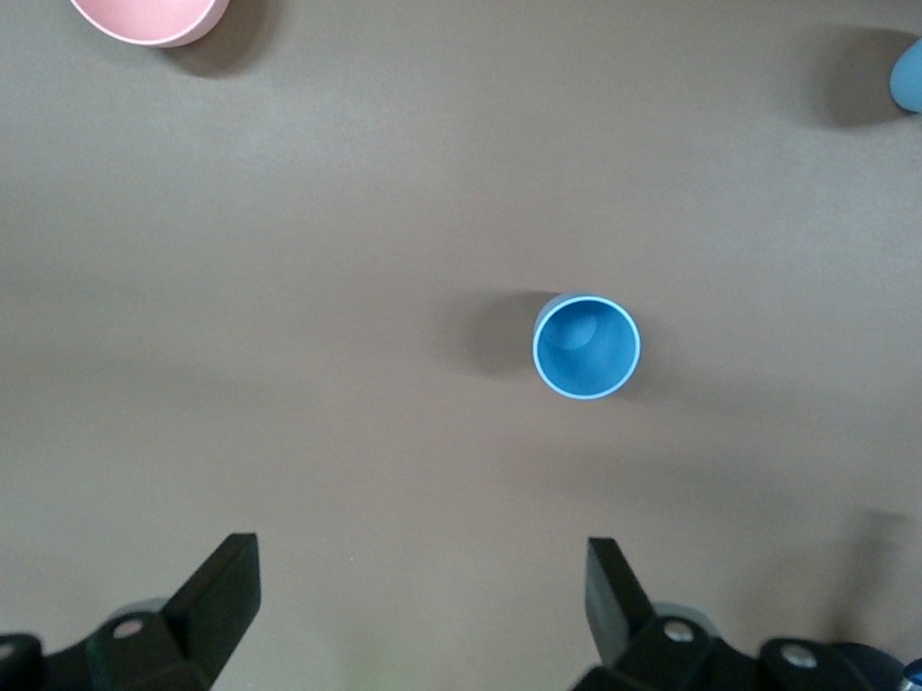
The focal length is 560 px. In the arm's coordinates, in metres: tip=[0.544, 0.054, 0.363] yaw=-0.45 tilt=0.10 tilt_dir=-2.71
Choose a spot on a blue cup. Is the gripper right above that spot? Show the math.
Blue cup: pixel (587, 339)
Where the gripper would land: (473, 335)
Offset right in the picture ≈ 0.104 m
Offset up in the picture ≈ -0.002 m
Picture right, in the arm's axes = (cos(yaw), sin(yaw)) = (cos(-0.45), sin(-0.45)) = (0.900, -0.435)
Picture up, in the arm's axes = (-sin(yaw), cos(yaw)) = (0.435, 0.900)
Move = offset right × picture right + offset up × picture up = 0.104 × (0.900, -0.435) + (-0.002) × (0.435, 0.900) = (0.093, -0.047) m
Target = tip + move = (0.544, 0.054) + (0.093, -0.047) = (0.637, 0.007) m
Distance to move = √(0.093² + (-0.047)²) = 0.104 m
Lined up (within 0.02 m)? 0.104 ≥ 0.02, so no
